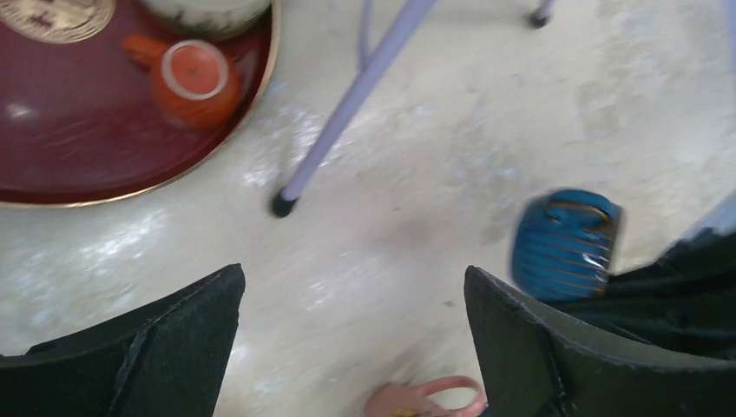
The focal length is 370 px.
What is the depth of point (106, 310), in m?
0.28
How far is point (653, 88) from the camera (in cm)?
54.2
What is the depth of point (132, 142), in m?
0.28
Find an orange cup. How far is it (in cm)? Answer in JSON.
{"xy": [195, 78], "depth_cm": 24.7}
